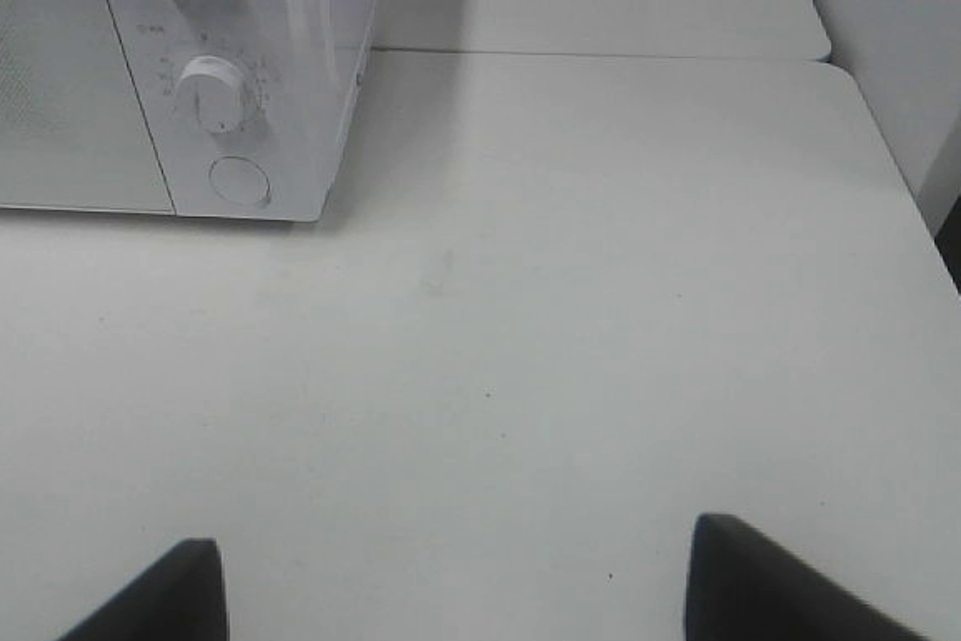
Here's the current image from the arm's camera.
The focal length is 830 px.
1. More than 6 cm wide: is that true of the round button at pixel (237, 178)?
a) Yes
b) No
b) No
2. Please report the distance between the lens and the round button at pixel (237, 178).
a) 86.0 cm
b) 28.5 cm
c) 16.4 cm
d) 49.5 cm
d) 49.5 cm
